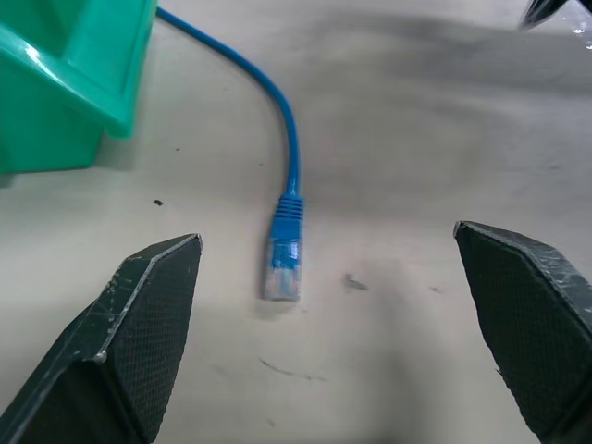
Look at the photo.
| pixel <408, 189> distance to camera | 139 millimeters |
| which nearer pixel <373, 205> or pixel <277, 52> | pixel <373, 205> |
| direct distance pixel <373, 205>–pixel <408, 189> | 17 millimeters |
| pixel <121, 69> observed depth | 136 millimeters |
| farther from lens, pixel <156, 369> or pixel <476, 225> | pixel <476, 225> |
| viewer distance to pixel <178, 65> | 189 millimeters |
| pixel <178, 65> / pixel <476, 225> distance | 166 millimeters |
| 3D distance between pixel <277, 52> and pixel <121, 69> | 89 millimeters |
